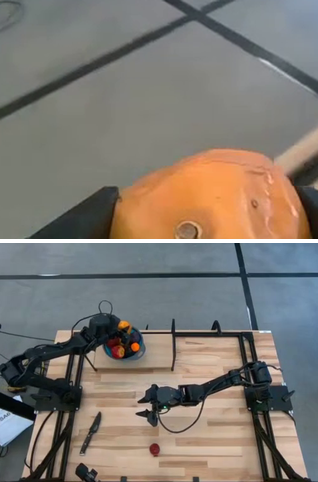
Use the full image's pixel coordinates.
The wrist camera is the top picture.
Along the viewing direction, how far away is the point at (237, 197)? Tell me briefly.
0.08 meters or so.
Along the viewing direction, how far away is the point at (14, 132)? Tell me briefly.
1.64 meters or so.
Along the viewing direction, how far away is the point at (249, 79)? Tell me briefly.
1.73 meters or so.
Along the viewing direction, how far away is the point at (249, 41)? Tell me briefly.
1.93 meters or so.
